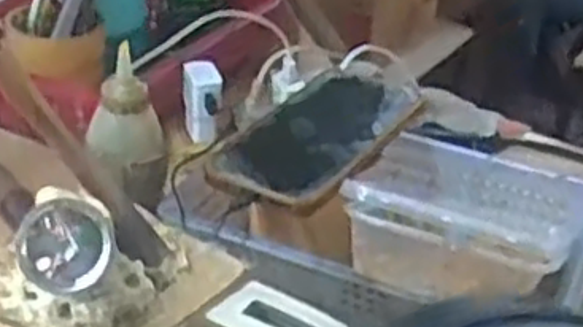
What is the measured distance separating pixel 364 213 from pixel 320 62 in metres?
0.371

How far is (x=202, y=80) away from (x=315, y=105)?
0.299 ft

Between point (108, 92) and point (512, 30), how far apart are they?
2.099 meters

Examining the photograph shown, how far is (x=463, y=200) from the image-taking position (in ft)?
2.238

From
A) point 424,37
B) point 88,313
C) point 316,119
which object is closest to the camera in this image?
point 88,313

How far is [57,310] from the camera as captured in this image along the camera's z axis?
462mm

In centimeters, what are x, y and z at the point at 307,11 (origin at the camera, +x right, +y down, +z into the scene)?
(1.4, -13.6, 88.1)

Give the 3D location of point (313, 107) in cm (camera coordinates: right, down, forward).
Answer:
(1.5, -3.8, 66.6)

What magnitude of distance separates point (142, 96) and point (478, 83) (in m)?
2.084

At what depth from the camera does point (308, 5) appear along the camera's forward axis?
0.880 meters

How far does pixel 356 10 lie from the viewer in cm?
147.8

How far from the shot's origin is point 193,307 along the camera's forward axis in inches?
19.67

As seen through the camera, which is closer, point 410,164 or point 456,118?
point 410,164

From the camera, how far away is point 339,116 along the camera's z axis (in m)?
0.659

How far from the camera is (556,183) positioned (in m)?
0.654

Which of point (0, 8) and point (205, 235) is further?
point (0, 8)

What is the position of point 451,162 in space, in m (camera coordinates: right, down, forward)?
(0.109, 0.000, 0.679)

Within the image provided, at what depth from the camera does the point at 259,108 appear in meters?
0.740

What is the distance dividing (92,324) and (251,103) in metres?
0.313

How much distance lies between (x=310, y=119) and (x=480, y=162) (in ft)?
0.393

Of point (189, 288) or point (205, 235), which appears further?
point (205, 235)

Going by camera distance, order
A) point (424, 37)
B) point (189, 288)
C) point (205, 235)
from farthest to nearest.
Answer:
point (424, 37) > point (205, 235) > point (189, 288)

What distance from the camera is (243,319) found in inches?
19.71
